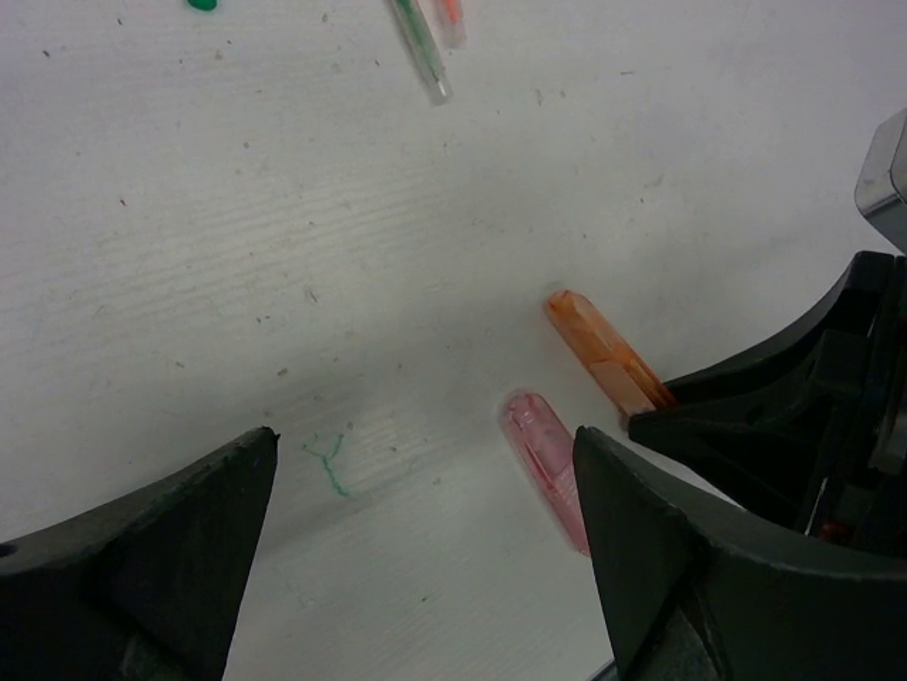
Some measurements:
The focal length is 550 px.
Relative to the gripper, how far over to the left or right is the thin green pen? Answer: About 7 mm left.
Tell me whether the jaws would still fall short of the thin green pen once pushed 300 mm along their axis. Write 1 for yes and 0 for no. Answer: 0
